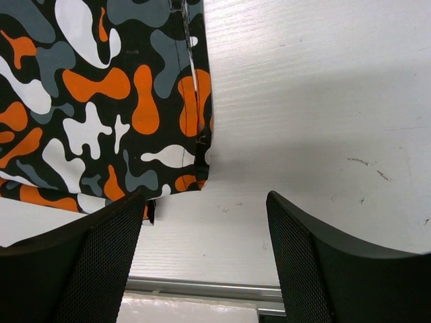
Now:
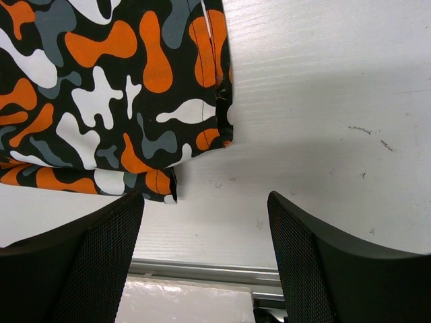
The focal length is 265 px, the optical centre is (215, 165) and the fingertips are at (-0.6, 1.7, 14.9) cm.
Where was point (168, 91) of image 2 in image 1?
[153, 134]
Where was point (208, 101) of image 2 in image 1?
[189, 150]
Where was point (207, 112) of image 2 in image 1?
[187, 159]
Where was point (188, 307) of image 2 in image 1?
out of view
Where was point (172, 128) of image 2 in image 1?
[155, 168]
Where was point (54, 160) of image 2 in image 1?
[40, 182]
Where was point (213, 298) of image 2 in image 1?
[220, 314]
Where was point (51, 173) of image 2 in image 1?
[35, 190]
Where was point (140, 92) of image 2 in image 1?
[128, 131]
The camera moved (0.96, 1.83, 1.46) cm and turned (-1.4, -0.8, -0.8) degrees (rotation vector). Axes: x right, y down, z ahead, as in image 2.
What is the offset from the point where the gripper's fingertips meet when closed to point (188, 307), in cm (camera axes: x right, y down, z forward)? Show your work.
In image 1: out of view, so can't triangulate
Estimated depth ≈ 32.5 cm
Right of the camera ≈ -3.4 cm
Down from the camera ≈ 17.6 cm
Offset = (right, down, depth) − fingertips = (-3.4, 17.6, 32.5) − (-0.6, 1.7, 14.9) = (-2.8, 15.9, 17.6) cm
Between the fingers? no
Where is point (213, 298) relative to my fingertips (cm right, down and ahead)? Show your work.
In image 1: (220, 314)
Lens distortion: small
With the camera's turn undone = (220, 314) rotated by (1.4, 0.8, 0.8) degrees = (222, 306)
Parallax in x = 222 − 213 = 9 px, too small to triangulate
Estimated depth ≈ 30.5 cm
Right of the camera ≈ -0.2 cm
Down from the camera ≈ 15.5 cm
Offset = (right, down, depth) − fingertips = (-0.2, 15.5, 30.5) − (-0.6, 1.7, 14.9) = (0.4, 13.8, 15.6) cm
Between the fingers? no
